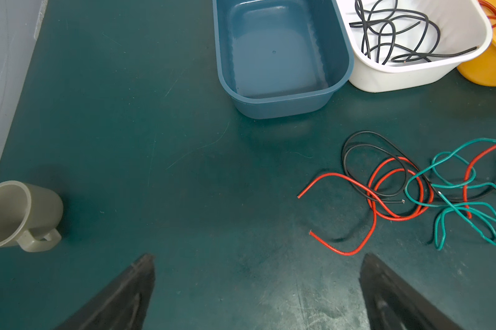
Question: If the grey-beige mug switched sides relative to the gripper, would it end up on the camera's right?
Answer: yes

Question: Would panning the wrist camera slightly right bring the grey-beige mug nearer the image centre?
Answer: no

